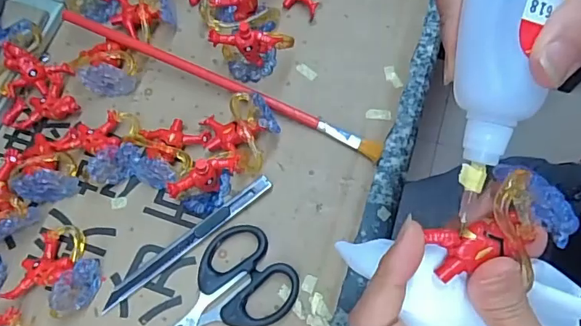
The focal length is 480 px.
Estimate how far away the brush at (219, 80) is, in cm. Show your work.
Opposite edges: (64, 10), (382, 154)
True size parallel to the image plane ≈ 26.0 cm
Size in pixels = √((382 - 64)² + (154 - 10)²) = 349 px
Distance = focal length × true size / size in pixels = 480 × 26.0 / 349 = 35.8 cm
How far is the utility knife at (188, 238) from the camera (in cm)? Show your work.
Opposite edges: (103, 307), (268, 180)
True size parallel to the image plane ≈ 13.9 cm
Size in pixels = √((268 - 103)² + (307 - 180)²) = 208 px
Distance = focal length × true size / size in pixels = 480 × 13.9 / 208 = 32.1 cm
